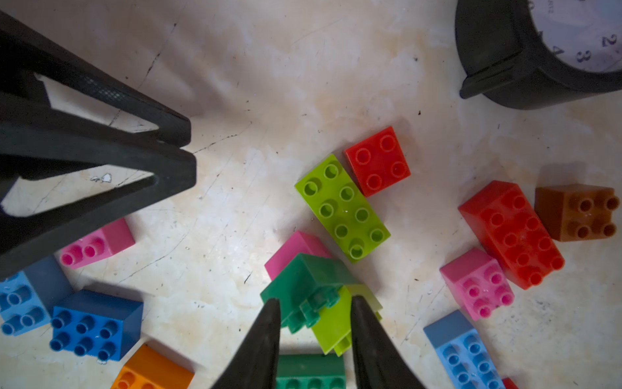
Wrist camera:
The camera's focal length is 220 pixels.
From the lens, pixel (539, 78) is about 11 centimetres away.
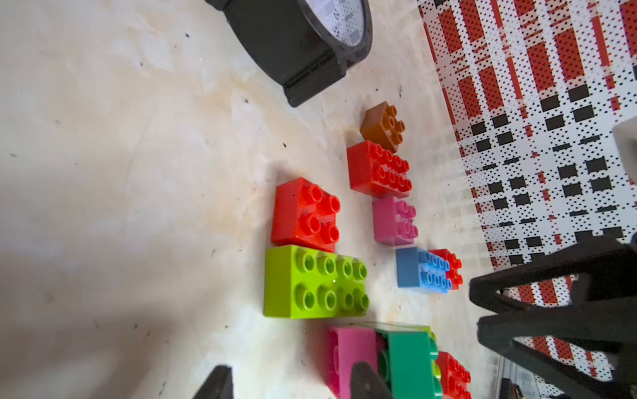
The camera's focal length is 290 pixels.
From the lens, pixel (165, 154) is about 12 centimetres away.
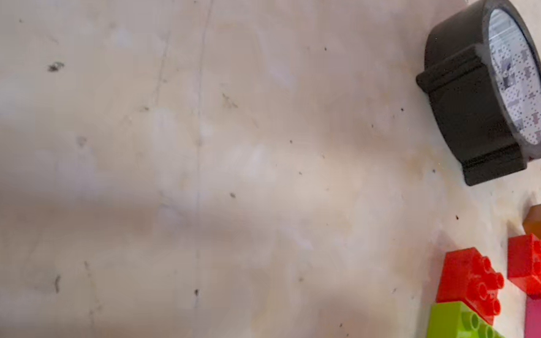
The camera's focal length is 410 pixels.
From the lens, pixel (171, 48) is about 16 centimetres away.
